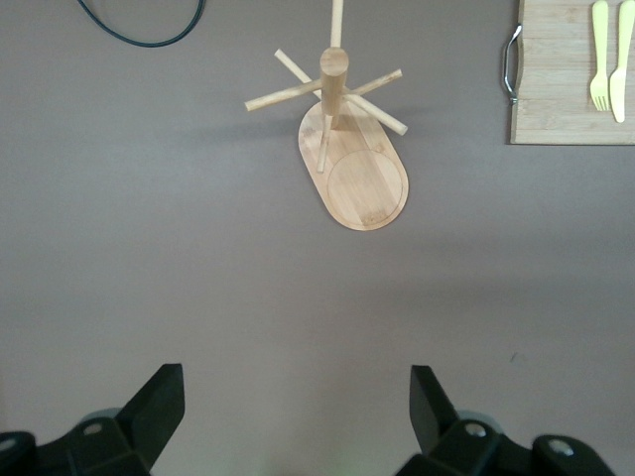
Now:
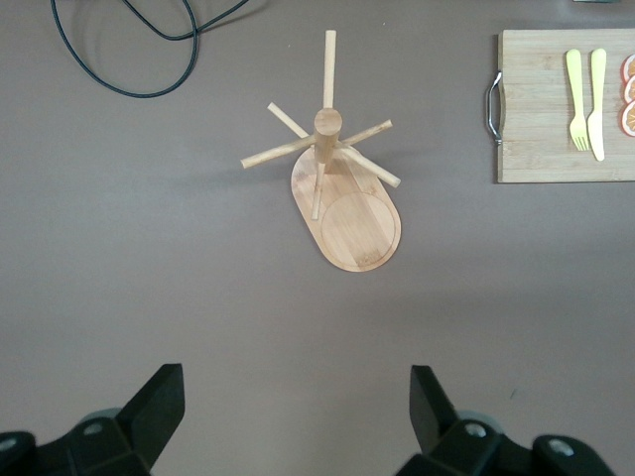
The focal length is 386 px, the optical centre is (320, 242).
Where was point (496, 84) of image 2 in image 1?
[515, 39]
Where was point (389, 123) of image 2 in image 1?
[399, 73]
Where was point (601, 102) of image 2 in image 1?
[626, 59]
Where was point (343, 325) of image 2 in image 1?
[347, 284]
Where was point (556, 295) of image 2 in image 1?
[563, 260]
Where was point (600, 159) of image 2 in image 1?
[620, 120]
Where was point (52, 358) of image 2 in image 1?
[62, 307]
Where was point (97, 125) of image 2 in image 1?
[103, 75]
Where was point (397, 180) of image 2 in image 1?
[404, 128]
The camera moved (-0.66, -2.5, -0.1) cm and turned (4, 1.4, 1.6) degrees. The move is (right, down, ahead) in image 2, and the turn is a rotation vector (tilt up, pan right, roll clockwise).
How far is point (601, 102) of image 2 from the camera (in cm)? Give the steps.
Same point in image 1: (626, 59)
Lens distortion: small
Corrected for the turn = (626, 59) rotated by (-4, -1.4, -1.6) degrees = (598, 86)
Shift in y = 86 - 102 = -16 px
Pixels from centre = 86 - 242 = -156 px
Depth = (focal length · move down - pixels from centre · move ahead) / shift = (386 · (-2.5) - (-156) · (-0.1)) / (-16) = (-965 - 15.6) / (-16) = -980.6 / (-16) = 61.3 cm
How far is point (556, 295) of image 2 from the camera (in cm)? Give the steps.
Same point in image 1: (563, 260)
Lens distortion: small
Corrected for the turn = (563, 260) rotated by (-4, -1.4, -1.6) degrees = (552, 280)
Shift in y = 280 - 295 = -15 px
Pixels from centre = 280 - 242 = 38 px
Depth = (focal length · move down - pixels from centre · move ahead) / shift = (386 · (-2.5) - 38 · (-0.1)) / (-15) = (-965 - (-3.8)) / (-15) = -961.2 / (-15) = 64.1 cm
